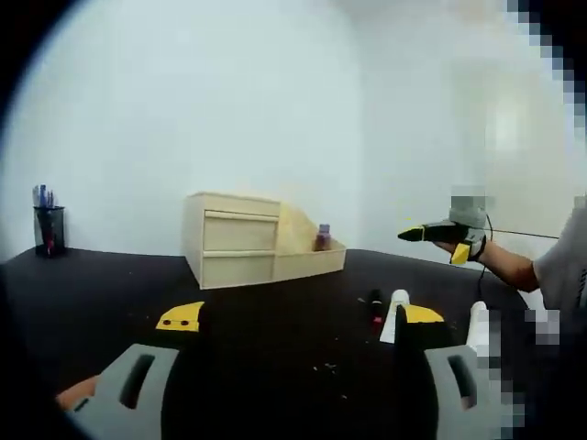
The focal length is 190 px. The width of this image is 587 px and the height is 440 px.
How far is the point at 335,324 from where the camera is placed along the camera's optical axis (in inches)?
8.13

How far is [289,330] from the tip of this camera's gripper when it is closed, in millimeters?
96

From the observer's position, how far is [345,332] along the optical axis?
190mm

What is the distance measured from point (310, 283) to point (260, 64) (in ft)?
2.16

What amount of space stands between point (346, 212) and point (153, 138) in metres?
0.73

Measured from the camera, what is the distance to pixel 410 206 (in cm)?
69.1

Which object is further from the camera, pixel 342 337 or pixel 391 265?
pixel 391 265

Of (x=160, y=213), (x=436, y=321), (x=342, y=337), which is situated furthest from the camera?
(x=160, y=213)

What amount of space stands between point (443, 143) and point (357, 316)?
741mm

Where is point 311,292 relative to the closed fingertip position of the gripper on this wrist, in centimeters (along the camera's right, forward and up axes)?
(2.7, 18.5, -7.1)

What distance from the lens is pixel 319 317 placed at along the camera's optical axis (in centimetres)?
22.5

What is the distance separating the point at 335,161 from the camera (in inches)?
28.69

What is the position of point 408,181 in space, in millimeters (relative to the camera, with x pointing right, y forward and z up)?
(459, 694, 161)

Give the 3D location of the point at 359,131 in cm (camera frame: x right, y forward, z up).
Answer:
(29.5, 82.1, 42.0)

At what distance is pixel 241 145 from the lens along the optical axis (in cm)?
48.9

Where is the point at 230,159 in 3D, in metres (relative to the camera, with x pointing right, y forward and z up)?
(-0.174, 0.474, 0.161)

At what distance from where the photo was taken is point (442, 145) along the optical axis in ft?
1.86

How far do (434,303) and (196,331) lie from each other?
34.6cm

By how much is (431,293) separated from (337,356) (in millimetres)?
273

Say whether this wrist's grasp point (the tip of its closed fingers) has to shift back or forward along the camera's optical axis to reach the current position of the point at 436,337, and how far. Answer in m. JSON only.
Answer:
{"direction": "back", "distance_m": 0.063}

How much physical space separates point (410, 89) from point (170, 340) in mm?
1056

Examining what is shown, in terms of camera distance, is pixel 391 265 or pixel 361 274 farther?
pixel 391 265

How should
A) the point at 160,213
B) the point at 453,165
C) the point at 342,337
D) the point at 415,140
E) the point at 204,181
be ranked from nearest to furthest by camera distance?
the point at 342,337
the point at 160,213
the point at 204,181
the point at 453,165
the point at 415,140

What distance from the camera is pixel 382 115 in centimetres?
76.6

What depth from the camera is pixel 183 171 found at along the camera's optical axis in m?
0.40

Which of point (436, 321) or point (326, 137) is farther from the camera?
point (326, 137)

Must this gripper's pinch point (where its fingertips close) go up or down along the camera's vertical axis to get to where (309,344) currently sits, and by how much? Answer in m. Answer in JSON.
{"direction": "down", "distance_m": 0.073}
